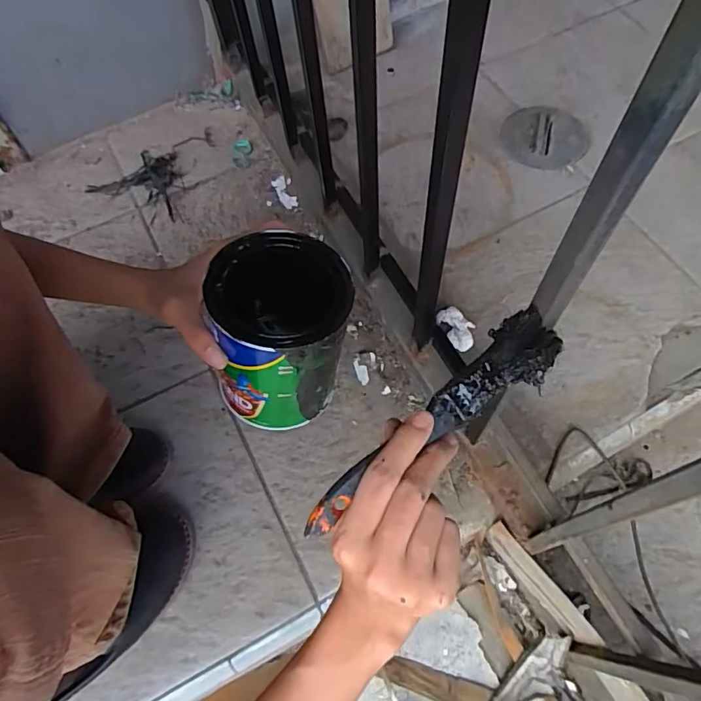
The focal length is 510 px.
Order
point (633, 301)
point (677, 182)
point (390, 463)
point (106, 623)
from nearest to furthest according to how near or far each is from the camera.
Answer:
point (390, 463) → point (106, 623) → point (633, 301) → point (677, 182)

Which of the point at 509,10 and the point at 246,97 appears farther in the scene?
the point at 509,10

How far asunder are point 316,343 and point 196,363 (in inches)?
13.74

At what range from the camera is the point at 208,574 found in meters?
0.527

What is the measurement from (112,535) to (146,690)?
0.762ft

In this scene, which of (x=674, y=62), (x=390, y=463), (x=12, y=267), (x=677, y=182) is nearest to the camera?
(x=674, y=62)

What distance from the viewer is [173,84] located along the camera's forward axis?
0.795 meters

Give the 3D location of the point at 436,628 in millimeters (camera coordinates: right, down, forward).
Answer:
(98, 317, 585)

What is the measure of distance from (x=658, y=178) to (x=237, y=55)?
63.5cm

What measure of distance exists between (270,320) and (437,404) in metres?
0.120

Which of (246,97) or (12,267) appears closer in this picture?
(12,267)

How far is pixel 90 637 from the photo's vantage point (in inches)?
16.29

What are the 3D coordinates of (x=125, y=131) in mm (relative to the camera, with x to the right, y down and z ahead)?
(-351, -342, 799)

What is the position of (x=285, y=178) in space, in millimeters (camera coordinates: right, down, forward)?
(-95, -251, 750)

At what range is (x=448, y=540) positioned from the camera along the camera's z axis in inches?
10.84

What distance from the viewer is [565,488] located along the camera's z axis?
0.565 m

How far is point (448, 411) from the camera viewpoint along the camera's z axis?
28.8 centimetres

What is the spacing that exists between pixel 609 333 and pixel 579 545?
28.8 centimetres

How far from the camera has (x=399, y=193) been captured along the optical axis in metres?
0.738

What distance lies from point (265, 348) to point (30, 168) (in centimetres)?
68.2

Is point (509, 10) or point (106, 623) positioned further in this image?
point (509, 10)

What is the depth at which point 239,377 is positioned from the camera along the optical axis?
0.358m

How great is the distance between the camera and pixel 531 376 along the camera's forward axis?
29.8 centimetres
